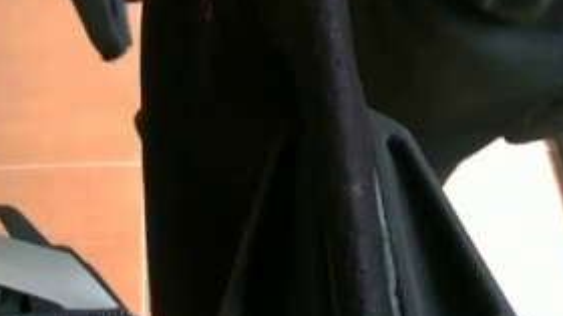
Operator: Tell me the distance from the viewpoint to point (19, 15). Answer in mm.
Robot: 1460 millimetres.
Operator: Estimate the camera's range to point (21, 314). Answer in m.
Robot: 0.975 metres.
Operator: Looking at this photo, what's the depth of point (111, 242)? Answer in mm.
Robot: 1257 millimetres.
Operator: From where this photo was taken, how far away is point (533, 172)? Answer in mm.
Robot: 1424 millimetres.
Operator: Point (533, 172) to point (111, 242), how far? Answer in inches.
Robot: 35.8 inches.
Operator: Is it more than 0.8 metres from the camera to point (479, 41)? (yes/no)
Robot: No.
